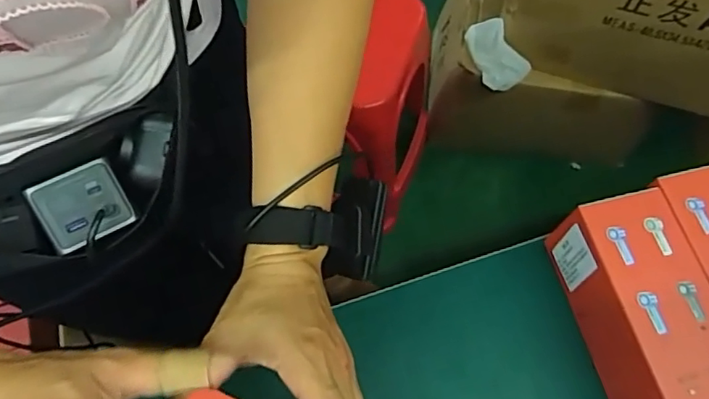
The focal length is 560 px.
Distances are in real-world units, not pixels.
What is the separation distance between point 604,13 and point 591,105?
0.256 m

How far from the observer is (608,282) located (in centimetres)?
42.7

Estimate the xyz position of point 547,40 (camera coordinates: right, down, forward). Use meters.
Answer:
(0.346, -0.285, 1.000)

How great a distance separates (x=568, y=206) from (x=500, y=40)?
0.492 m

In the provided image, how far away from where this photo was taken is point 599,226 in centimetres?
43.9

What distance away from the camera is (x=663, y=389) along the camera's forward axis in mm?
388

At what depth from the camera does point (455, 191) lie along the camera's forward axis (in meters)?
1.371

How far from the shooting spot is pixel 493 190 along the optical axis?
4.428 feet

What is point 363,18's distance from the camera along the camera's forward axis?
0.349 metres

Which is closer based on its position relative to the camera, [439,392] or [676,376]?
[676,376]

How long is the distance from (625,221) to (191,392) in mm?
350

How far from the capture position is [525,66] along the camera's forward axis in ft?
3.375

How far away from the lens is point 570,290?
48.9cm

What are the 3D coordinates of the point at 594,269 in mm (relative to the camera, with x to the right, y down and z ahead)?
(192, 56, 444)

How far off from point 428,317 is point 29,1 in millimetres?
379

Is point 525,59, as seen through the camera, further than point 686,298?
Yes

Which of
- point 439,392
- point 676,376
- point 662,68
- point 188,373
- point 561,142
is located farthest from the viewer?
point 561,142

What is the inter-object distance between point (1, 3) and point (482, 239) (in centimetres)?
123.1

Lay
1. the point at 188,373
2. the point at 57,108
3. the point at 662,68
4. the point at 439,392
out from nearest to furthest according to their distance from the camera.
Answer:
1. the point at 188,373
2. the point at 57,108
3. the point at 439,392
4. the point at 662,68

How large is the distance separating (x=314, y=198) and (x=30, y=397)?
18.1cm

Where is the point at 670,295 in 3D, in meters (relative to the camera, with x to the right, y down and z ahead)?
(0.239, 0.073, 0.417)

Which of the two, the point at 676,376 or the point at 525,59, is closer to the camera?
the point at 676,376

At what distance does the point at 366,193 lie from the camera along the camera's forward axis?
1.244ft
